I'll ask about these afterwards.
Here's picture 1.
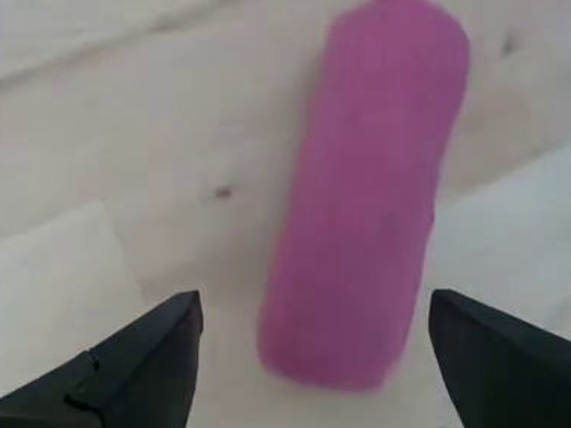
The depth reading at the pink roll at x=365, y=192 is 5.8 inches.
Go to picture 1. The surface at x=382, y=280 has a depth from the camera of 5.8 inches.
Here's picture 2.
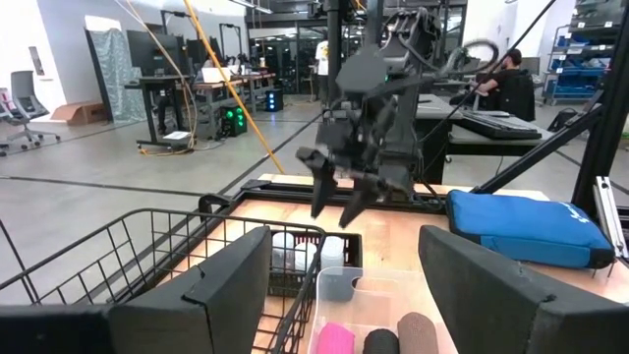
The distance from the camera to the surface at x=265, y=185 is 32.3 inches.
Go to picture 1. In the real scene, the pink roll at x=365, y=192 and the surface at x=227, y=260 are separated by 1.9 inches, point to point.
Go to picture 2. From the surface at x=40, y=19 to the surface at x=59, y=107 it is 48.2 inches.
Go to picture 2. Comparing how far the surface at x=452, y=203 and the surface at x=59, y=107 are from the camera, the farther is the surface at x=59, y=107.
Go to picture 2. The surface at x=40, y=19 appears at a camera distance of 174.0 inches.
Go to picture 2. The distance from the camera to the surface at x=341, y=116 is 15.8 inches.
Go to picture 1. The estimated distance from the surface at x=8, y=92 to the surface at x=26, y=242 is 1.9 inches.
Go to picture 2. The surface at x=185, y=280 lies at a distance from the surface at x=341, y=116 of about 14.0 inches.
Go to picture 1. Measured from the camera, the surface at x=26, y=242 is 5.8 inches away.
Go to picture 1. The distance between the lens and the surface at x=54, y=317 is 5.8 inches.
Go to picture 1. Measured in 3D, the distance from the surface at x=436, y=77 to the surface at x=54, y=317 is 5.5 inches.
